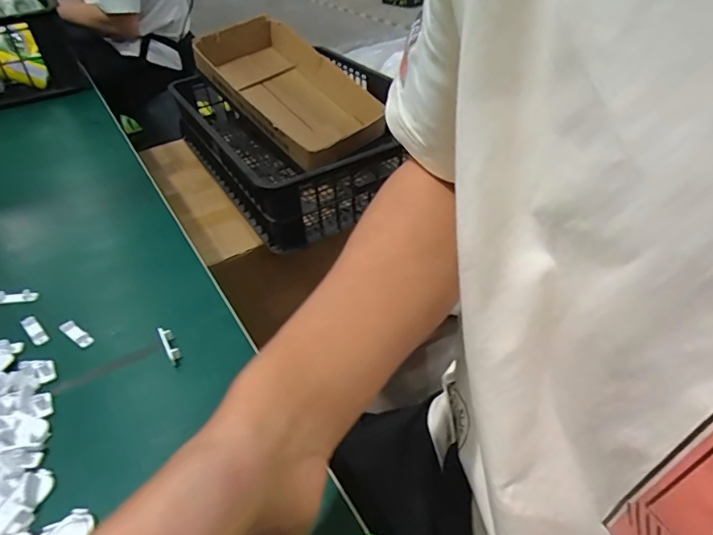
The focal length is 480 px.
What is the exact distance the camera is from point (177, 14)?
1389 mm

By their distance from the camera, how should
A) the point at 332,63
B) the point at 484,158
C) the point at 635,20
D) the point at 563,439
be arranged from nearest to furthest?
1. the point at 635,20
2. the point at 484,158
3. the point at 563,439
4. the point at 332,63

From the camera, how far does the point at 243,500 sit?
0.559 ft

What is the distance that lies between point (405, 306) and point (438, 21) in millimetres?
144

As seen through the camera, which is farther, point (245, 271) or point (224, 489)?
point (245, 271)

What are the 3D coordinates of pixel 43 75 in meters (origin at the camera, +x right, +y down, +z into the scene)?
(-0.534, -0.328, 0.801)

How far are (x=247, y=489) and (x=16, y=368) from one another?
0.276 meters

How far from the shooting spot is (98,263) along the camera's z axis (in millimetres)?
457

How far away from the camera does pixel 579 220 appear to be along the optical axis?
0.636ft

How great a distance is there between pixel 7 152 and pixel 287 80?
0.626 m

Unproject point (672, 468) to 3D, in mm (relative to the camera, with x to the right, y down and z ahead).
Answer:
(121, 77, 189)

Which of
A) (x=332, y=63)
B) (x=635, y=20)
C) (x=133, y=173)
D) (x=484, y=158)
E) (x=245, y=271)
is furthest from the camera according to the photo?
(x=332, y=63)

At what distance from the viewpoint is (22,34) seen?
2.575 feet

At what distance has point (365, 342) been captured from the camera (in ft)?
0.782

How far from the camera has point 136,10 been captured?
1279mm

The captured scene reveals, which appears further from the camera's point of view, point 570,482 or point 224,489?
point 570,482

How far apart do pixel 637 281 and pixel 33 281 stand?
0.465 meters

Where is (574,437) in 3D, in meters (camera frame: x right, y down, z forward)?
(0.106, 0.082, 0.239)

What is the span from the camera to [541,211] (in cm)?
21.1

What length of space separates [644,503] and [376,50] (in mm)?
1393

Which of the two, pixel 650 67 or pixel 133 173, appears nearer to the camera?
pixel 650 67

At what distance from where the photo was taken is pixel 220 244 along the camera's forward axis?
32.64 inches

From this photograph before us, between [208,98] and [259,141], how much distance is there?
0.542ft
